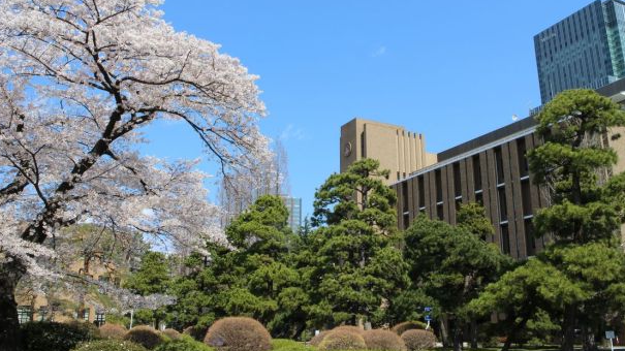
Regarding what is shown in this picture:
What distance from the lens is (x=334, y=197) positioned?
2891 cm

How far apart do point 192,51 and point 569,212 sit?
43.5 ft

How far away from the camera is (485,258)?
23138 mm

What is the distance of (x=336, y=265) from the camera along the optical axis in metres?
27.7

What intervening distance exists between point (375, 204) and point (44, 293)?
1807 centimetres

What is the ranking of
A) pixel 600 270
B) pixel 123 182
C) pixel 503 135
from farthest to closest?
pixel 503 135, pixel 600 270, pixel 123 182

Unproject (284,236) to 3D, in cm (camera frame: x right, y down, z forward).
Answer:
(-167, 370, 3165)

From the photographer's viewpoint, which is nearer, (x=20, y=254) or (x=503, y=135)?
(x=20, y=254)

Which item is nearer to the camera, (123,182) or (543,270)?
(123,182)

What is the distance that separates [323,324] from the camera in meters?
27.6

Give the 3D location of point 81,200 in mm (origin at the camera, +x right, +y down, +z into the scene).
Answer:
(-5209, 572, 11993)

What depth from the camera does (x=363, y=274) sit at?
26.3 meters

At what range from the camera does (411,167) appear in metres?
65.6

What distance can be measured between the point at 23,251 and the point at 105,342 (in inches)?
123

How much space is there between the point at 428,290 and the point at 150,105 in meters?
16.6

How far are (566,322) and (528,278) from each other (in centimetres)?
332

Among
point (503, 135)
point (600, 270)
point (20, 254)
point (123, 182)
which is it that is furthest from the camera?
point (503, 135)

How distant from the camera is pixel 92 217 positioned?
12.2 metres

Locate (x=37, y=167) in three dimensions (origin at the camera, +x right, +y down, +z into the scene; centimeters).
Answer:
(-607, -17, 1179)

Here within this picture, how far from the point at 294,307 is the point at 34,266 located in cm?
1957

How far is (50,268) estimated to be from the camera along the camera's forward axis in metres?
12.7

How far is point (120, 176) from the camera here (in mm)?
13263

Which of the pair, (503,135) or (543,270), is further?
(503,135)
